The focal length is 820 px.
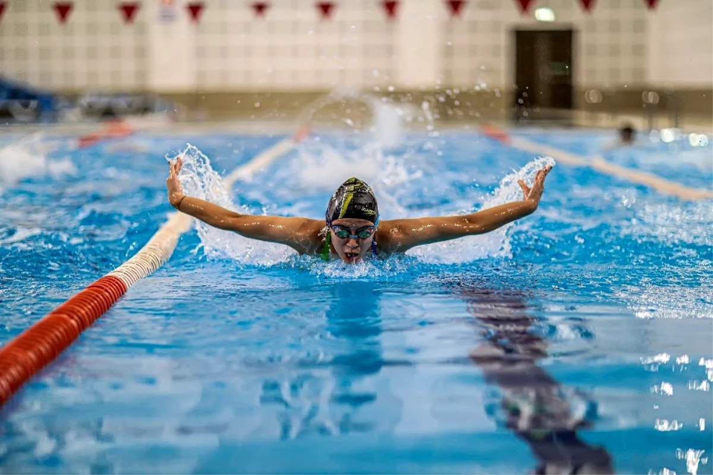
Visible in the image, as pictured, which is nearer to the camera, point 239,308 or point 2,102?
point 239,308

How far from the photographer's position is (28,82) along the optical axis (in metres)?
16.6

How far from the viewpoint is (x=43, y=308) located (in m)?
3.13

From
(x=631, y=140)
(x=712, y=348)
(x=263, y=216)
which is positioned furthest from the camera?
(x=631, y=140)

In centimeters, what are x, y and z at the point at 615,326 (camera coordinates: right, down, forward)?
(93, 32, 292)

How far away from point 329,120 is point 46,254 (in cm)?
1242

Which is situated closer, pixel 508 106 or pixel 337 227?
pixel 337 227

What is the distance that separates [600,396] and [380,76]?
15314 mm

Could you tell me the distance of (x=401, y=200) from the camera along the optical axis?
21.8 feet

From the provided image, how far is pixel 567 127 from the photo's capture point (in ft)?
44.8

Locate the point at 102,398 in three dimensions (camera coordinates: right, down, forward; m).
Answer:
(-0.69, 0.44, 2.21)

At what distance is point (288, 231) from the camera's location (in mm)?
3729

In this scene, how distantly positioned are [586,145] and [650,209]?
219 inches

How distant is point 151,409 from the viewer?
6.97 ft

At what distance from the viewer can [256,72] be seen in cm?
1709

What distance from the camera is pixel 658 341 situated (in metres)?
2.74

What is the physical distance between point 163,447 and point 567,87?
1681 centimetres

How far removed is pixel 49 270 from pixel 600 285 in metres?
2.60

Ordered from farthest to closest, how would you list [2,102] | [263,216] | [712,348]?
1. [2,102]
2. [263,216]
3. [712,348]

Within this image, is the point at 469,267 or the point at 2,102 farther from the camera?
the point at 2,102

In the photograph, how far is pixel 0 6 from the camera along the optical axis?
45.0 ft

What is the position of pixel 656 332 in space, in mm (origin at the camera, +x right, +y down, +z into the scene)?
(1051, 331, 2852)

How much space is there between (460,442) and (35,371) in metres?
1.28
